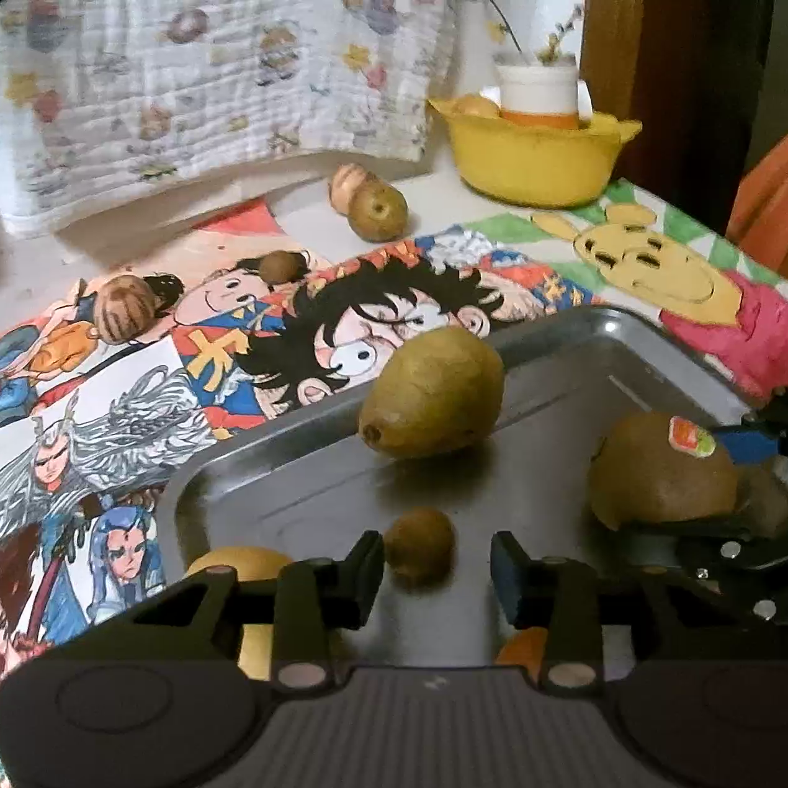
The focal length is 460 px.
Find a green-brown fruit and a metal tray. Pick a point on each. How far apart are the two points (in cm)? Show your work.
Green-brown fruit: pixel (434, 399), depth ≈ 18.7 cm
Metal tray: pixel (299, 486), depth ≈ 21.1 cm
Difference across the image ≈ 7.5 cm
Depth difference = 21.1 - 18.7 = 2.4 cm
Total distance = sqrt(difference across the image^2 + depth difference^2) = sqrt(7.5^2 + 2.4^2) = 7.9 cm
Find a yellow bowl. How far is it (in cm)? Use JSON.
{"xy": [533, 166], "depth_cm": 37.2}
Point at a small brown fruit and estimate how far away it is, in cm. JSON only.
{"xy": [378, 208], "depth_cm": 33.9}
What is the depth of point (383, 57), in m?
0.333
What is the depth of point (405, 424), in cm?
18.8
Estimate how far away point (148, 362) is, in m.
0.267
